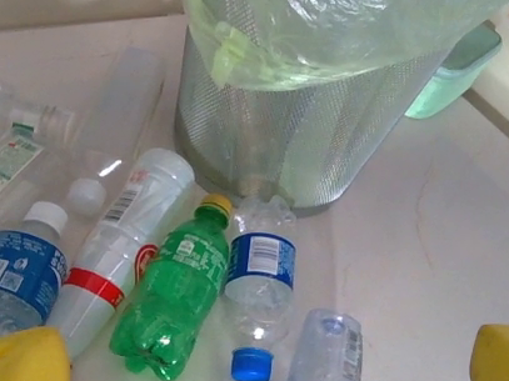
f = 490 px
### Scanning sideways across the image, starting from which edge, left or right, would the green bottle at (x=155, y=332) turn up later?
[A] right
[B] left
A

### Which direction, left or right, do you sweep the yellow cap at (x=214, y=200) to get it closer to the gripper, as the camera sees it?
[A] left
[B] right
B

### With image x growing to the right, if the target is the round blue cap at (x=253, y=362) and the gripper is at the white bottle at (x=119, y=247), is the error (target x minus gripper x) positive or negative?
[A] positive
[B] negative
A

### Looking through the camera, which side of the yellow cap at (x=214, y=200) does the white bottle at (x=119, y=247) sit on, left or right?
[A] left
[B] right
A

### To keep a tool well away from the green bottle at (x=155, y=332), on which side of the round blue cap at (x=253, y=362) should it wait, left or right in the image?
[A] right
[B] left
A

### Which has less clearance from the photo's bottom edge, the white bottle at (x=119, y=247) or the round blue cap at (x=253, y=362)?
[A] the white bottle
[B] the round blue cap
B

